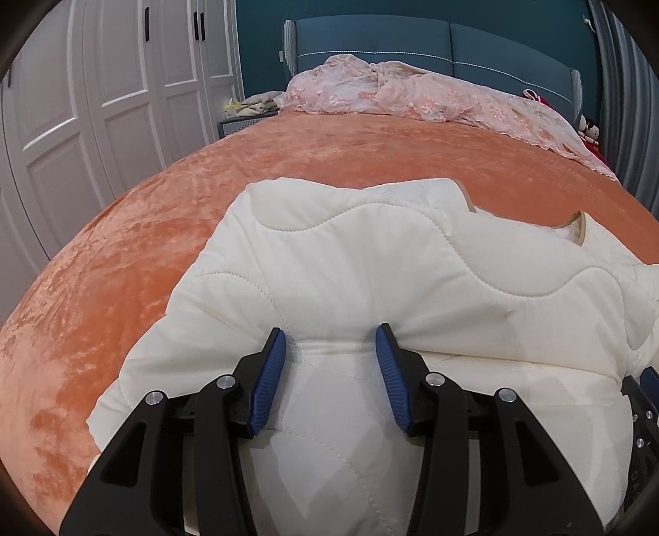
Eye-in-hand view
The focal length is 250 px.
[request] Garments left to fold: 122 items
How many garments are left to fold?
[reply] 122 items
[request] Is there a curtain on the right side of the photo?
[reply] Yes, there is.
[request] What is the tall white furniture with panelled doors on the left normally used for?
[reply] Storing clothes and other belongings
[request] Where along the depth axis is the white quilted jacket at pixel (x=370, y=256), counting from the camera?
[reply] The distance between the lens and the white quilted jacket at pixel (x=370, y=256) is 118 mm.
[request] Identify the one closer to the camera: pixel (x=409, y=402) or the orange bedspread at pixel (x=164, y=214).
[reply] Of pixel (x=409, y=402) and the orange bedspread at pixel (x=164, y=214), the one in front from the camera's view is pixel (x=409, y=402).
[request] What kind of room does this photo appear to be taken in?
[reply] It appears to be taken in a bedroom.
